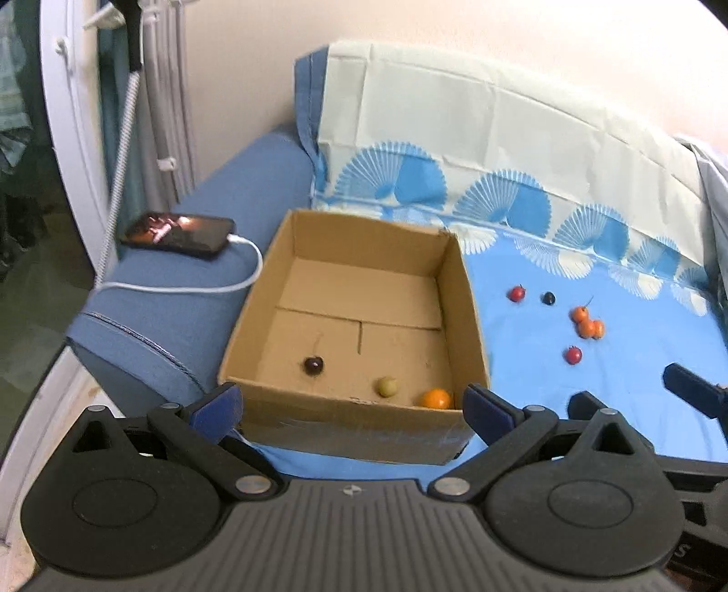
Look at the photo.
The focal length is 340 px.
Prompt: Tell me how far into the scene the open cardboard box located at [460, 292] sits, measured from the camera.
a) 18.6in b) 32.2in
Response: a

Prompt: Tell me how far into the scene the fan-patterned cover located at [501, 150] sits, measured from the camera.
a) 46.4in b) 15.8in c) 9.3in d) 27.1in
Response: d

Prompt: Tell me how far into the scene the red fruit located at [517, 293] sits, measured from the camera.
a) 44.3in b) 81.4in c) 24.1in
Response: c

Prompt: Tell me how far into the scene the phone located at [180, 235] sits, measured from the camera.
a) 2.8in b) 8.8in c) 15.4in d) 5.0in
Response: c

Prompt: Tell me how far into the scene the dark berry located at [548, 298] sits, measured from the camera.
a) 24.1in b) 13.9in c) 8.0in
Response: a

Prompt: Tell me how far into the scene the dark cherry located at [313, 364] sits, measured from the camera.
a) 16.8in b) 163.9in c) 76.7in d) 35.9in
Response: a

